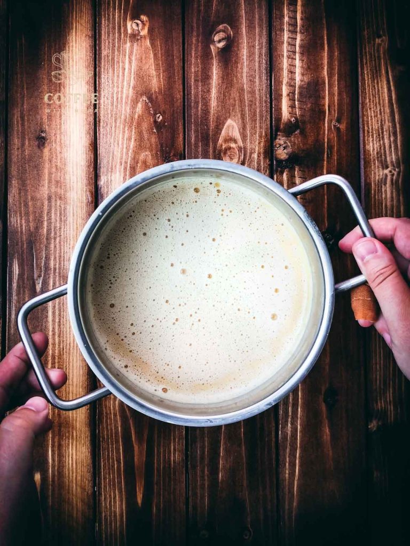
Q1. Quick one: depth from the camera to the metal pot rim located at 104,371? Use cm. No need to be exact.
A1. 35 cm

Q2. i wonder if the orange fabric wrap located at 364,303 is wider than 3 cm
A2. no

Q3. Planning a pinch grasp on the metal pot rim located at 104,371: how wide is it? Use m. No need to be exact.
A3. 0.18 m

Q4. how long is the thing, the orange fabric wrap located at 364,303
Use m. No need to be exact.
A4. 0.03 m

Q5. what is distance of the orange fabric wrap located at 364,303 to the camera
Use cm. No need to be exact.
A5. 38 cm

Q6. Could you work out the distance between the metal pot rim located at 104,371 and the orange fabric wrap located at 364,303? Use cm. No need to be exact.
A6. 19 cm

